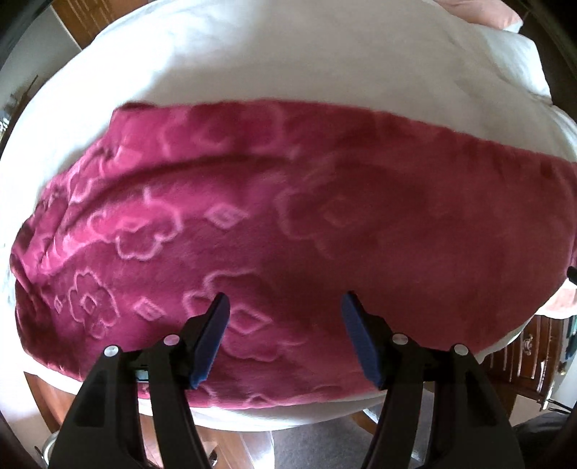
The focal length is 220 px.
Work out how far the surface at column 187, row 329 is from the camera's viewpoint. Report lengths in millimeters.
84 millimeters
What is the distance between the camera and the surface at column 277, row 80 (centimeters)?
22.7 centimeters
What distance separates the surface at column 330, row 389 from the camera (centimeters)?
16.0 centimeters
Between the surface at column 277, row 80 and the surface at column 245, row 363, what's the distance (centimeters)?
31.1 centimeters
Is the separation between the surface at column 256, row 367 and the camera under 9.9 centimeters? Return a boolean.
false
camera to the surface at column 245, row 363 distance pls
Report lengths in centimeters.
16.5 centimeters
